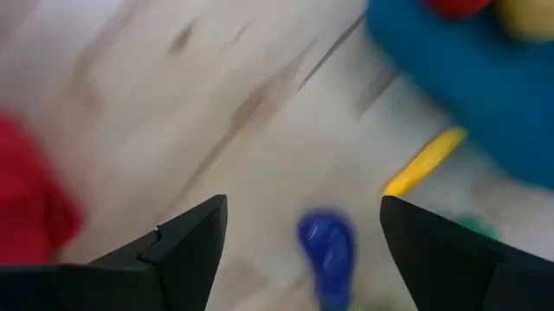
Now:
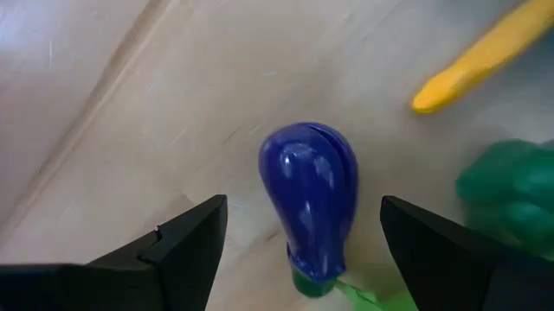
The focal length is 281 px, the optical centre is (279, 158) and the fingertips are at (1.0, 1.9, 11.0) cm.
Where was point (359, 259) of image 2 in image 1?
[362, 293]
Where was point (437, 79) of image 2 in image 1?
[394, 182]
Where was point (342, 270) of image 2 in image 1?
[352, 299]
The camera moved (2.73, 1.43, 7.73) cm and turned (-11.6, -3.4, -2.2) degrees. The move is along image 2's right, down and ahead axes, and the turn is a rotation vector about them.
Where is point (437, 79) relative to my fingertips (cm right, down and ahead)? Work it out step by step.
Match in image 1: (394, 182)
Lens distortion: small
Corrected for the turn = (394, 182) rotated by (11.6, 3.4, 2.2) degrees = (414, 130)
Disparity in y = 130 - 79 = 51 px
Pixels from centre = 130 - 158 = -28 px
Depth = (focal length × move down - pixels from centre × move ahead) / disparity = (281 × 1.43 - (-28) × 7.73) / 51 = (401.83 - (-216.44)) / 51 = 618.27 / 51 = 12.1 cm
Right of the camera = (x - centre x) × depth / focal length = (437 - 279) × 12.1 / 281 = 6.8 cm
Down from the camera = (y - centre y) × depth / focal length = (79 - 158) × 12.1 / 281 = -3.4 cm
Offset = (right, down, depth) - fingertips = (6.8, -3.4, 12.1) - (1.0, 1.9, 11.0) = (5.8, -5.3, 1.1) cm
If I closed now, would that point be between the fingertips? no
